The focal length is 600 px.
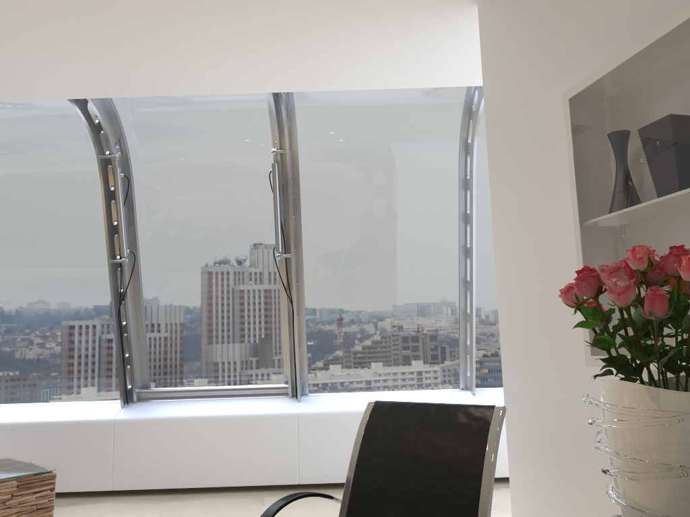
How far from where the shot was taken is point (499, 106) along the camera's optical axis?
2838 millimetres

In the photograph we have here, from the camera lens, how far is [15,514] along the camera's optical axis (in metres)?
3.81

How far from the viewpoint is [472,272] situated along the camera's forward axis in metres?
5.09

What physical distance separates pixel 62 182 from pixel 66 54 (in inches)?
81.5

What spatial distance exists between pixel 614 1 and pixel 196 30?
2.11 metres

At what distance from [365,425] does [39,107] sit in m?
3.95

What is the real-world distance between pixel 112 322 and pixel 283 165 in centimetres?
212

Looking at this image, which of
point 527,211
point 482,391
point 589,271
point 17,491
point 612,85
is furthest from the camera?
point 482,391

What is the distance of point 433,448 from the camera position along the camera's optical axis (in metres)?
2.31

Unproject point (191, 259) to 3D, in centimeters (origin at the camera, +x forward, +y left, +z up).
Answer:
(535, 138, -1)

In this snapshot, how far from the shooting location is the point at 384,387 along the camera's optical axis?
5.54 meters

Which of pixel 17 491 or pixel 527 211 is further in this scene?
pixel 17 491

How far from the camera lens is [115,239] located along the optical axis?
527 cm

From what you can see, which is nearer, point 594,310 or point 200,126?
point 594,310

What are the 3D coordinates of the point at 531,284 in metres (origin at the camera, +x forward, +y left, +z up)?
(2.56, -0.80, -0.11)

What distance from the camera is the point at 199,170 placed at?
5.23 meters

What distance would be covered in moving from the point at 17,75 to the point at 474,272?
364 centimetres

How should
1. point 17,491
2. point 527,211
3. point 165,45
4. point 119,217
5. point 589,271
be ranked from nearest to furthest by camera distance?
point 589,271
point 527,211
point 165,45
point 17,491
point 119,217

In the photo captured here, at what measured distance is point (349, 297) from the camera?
541 cm

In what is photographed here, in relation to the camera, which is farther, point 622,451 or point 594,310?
point 594,310

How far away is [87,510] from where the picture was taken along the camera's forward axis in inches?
179

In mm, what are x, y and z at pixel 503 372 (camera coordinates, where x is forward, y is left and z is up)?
(2799, -743, -535)

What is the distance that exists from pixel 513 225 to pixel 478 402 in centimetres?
280
